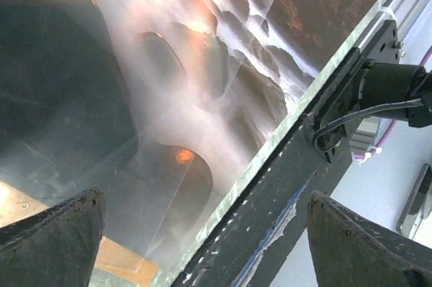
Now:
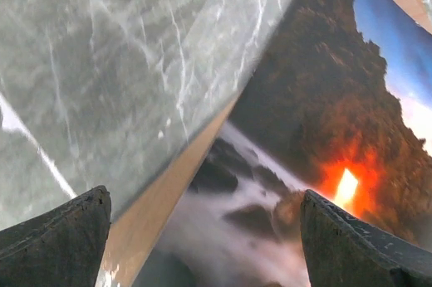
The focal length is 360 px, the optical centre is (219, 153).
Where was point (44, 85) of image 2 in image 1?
out of view
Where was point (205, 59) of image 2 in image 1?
out of view
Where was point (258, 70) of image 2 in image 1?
out of view
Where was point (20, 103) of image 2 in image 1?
out of view
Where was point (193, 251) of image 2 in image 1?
out of view
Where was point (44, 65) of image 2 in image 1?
out of view
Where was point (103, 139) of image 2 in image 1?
out of view
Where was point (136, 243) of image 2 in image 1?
out of view
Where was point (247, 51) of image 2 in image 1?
out of view
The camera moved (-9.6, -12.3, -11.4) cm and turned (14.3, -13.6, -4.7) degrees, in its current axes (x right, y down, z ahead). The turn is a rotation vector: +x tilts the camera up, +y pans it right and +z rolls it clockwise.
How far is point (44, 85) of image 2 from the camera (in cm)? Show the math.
In image 1: out of view, so can't triangulate
Depth by eye ≈ 21.1 cm
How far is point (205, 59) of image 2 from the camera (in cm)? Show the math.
In image 1: out of view, so can't triangulate
Depth by eye ≈ 26.3 cm
